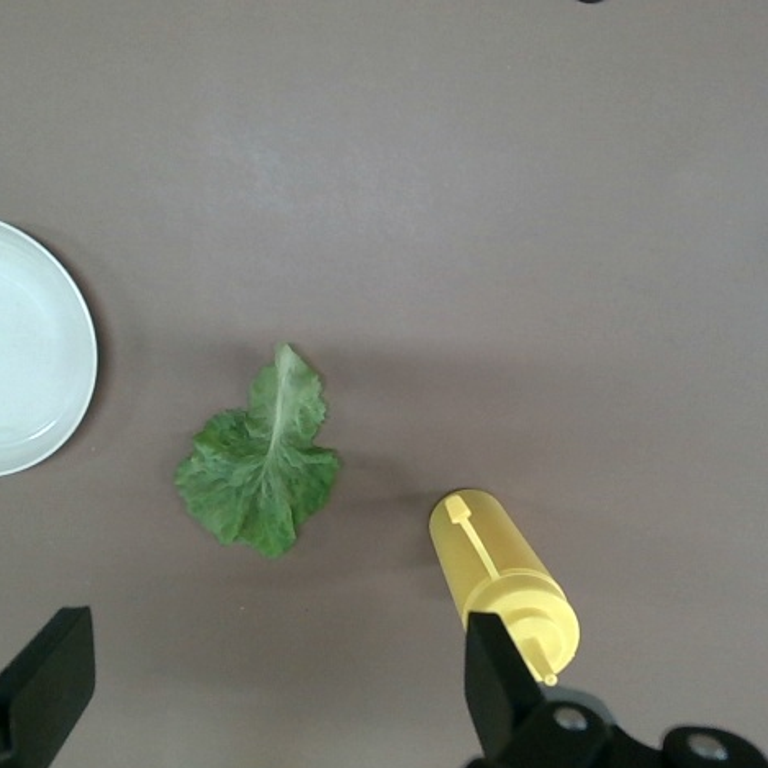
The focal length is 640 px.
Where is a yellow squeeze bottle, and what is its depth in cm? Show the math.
Position in the image: (493, 572)
Edge pixels: (462, 617), (539, 562)
Apparent size = √((539 − 462)² + (617 − 562)²) = 95 px
Actual size ≈ 5.9 cm
Depth = focal length × actual size / apparent size = 640 × 5.9 / 95 = 39.7 cm
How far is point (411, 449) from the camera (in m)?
0.505
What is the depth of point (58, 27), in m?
0.441
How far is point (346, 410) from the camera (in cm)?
49.9
